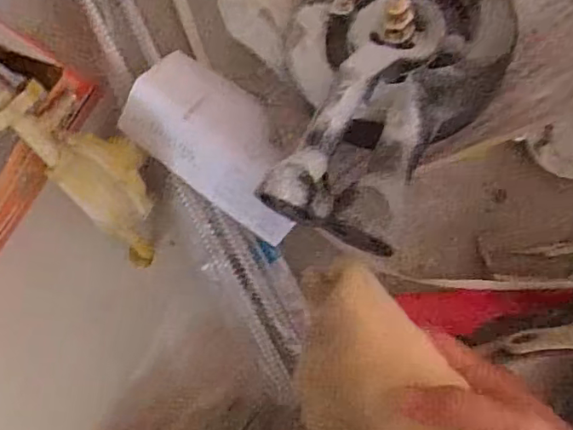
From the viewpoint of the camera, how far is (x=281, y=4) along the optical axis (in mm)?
382

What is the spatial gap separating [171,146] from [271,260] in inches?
4.28

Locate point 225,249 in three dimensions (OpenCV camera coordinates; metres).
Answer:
(-0.047, 0.026, 0.419)

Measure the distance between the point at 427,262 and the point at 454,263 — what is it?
0.019 metres

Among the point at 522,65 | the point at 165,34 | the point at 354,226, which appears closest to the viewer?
the point at 354,226

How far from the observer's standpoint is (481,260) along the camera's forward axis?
0.433 m

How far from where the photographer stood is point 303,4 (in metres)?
0.384

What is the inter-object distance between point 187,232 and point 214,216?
0.027 metres

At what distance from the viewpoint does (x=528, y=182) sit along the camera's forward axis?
42.6cm

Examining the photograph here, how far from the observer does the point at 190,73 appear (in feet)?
1.305

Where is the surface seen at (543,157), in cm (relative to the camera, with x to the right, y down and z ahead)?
(17.0, -3.7, 40.1)

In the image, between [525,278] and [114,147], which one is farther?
[525,278]

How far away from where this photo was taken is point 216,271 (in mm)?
424

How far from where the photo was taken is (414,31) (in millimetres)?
363

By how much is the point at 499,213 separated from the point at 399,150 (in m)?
0.171

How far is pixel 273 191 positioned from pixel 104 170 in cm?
14.6

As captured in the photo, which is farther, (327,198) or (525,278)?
(525,278)

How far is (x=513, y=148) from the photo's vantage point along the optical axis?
1.397 feet

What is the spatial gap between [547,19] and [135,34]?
0.272m

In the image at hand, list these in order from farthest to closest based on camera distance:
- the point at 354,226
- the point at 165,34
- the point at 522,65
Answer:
1. the point at 165,34
2. the point at 522,65
3. the point at 354,226

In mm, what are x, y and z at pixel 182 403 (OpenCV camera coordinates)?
(-84, 152, 439)

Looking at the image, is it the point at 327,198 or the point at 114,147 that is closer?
the point at 327,198

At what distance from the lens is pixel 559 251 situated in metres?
0.422
